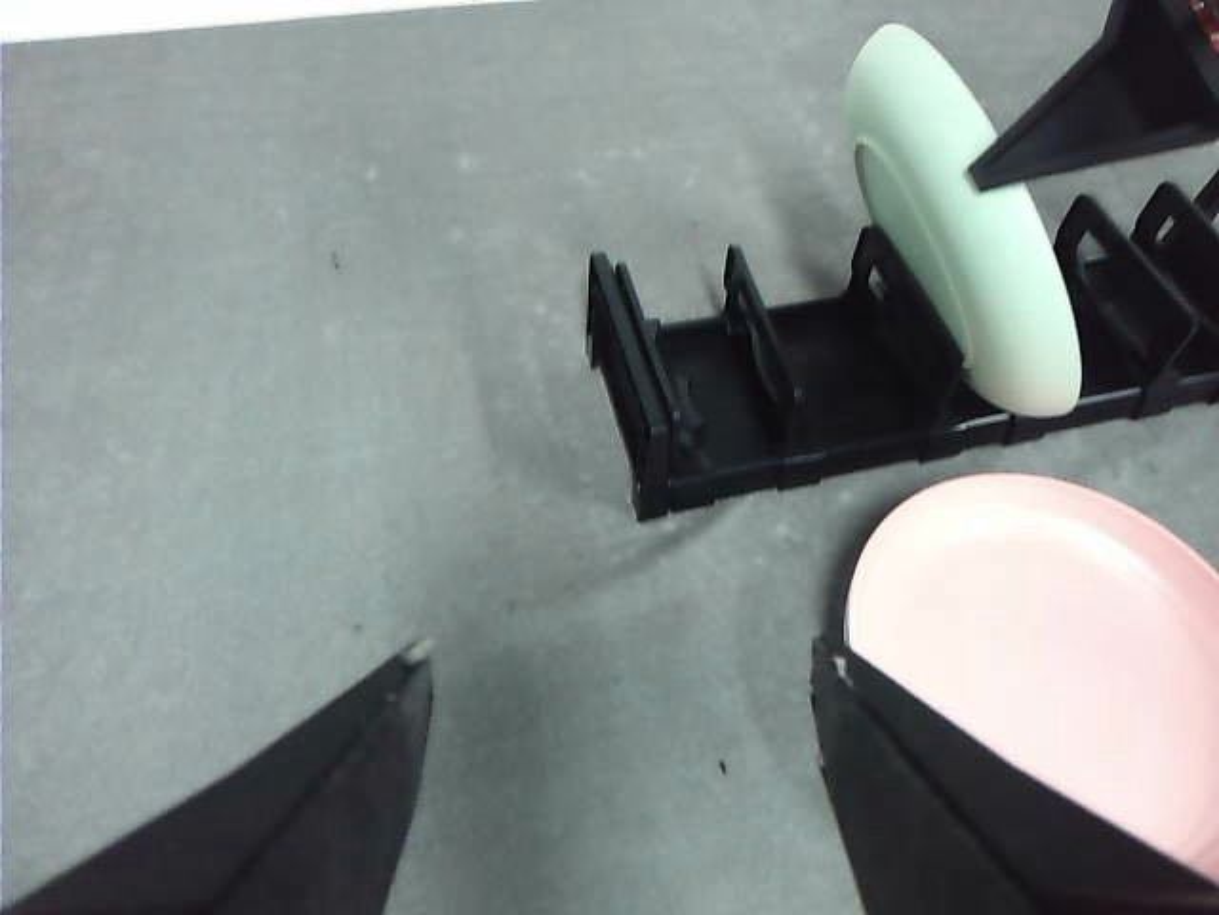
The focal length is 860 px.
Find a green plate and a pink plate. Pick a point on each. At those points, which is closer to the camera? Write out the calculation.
Green plate: at (962, 229), depth ≈ 34.5 cm
Pink plate: at (1048, 610), depth ≈ 43.2 cm
Comparison: 34.5 < 43.2
Closer to the camera: green plate
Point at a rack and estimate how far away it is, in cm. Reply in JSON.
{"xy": [762, 408], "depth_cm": 48.0}
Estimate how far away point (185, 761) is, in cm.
37.3
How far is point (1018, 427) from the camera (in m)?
0.476
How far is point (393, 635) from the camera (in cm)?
40.9
